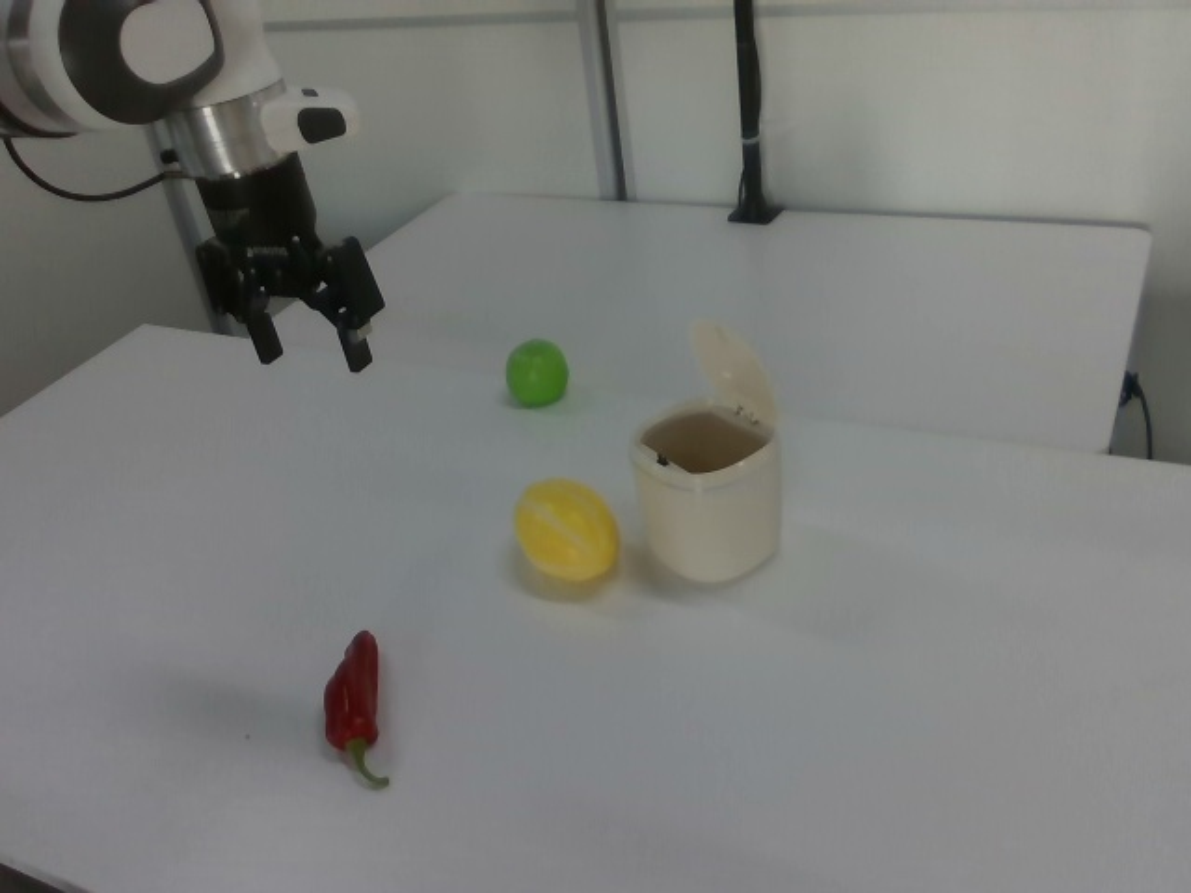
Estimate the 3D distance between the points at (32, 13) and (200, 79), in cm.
9.9
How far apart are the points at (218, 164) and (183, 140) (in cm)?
2.8
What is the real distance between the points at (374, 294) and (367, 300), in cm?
0.7
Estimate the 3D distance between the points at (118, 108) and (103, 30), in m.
0.045
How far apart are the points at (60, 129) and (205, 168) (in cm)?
9.7
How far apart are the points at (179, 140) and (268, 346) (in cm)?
19.3
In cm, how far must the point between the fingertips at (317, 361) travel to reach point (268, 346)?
4.5
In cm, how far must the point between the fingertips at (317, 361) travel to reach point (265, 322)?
5.4
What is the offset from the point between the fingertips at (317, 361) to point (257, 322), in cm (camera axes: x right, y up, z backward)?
-4.7, 3.1, 0.2
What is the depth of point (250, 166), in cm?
78.6
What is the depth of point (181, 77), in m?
0.687
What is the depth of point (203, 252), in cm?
86.6
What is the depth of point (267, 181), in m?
0.789
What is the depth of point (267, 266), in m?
0.846
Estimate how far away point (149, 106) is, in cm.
68.3
